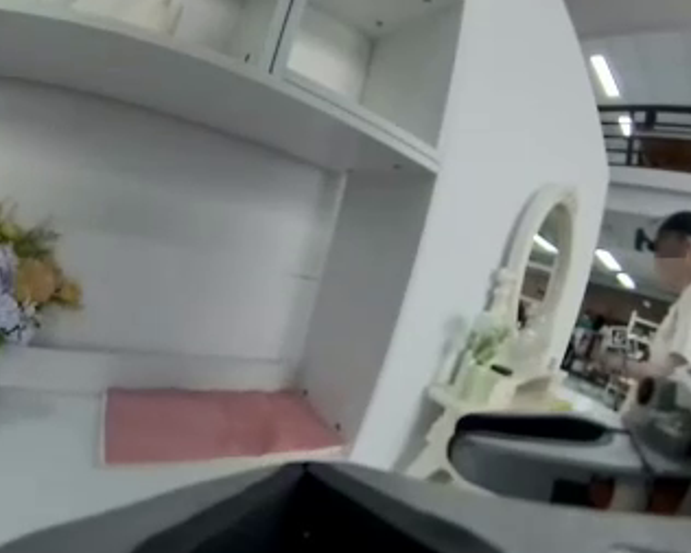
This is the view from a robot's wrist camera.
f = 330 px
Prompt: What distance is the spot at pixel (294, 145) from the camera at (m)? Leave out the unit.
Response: 0.528

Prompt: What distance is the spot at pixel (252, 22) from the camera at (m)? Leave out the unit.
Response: 0.368

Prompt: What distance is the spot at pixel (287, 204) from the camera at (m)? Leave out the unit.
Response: 0.619

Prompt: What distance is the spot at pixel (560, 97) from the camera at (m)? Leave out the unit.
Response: 1.236

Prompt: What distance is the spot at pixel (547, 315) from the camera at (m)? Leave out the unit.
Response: 1.364

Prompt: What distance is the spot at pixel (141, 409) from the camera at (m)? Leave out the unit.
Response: 0.436

